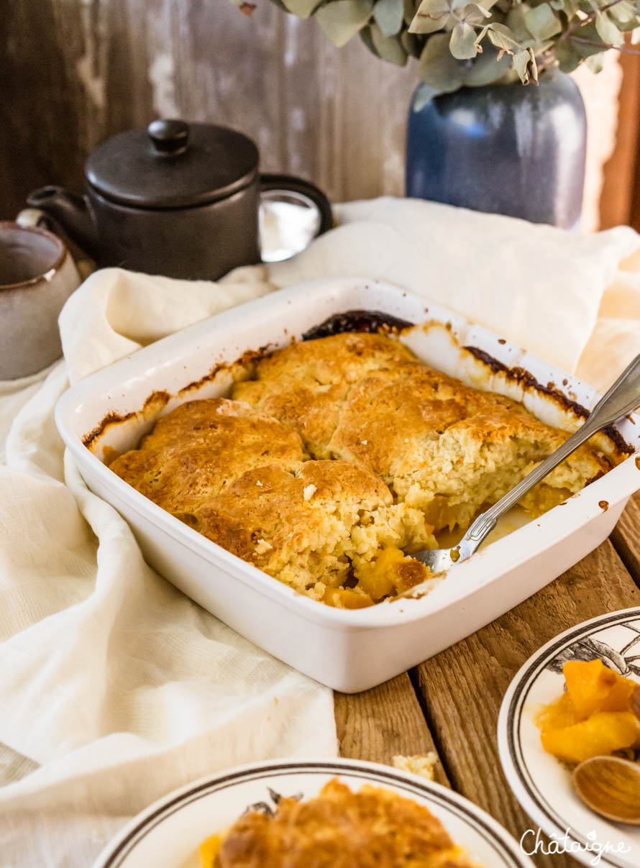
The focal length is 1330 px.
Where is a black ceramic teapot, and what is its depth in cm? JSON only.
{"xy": [178, 200], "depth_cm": 85.9}
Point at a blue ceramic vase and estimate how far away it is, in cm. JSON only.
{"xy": [502, 150], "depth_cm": 89.7}
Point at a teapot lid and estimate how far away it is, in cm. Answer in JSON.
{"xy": [172, 165], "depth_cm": 87.9}
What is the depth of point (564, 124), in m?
0.90
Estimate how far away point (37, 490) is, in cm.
74.1
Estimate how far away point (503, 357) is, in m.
0.82
